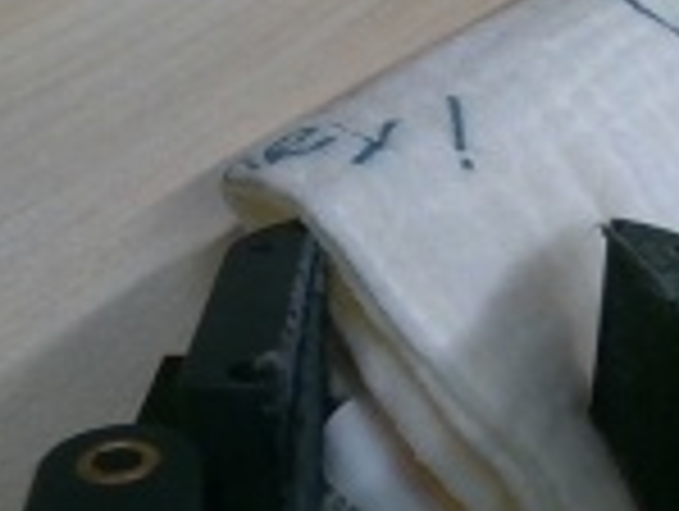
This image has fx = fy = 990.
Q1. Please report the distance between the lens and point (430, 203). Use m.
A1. 0.098 m

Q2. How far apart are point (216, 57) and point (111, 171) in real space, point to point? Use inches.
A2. 0.9 in

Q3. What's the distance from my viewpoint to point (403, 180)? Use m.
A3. 0.099 m

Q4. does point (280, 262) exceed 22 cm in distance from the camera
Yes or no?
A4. No

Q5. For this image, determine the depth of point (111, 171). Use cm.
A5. 11.7 cm

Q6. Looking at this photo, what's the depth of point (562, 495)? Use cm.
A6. 8.8 cm

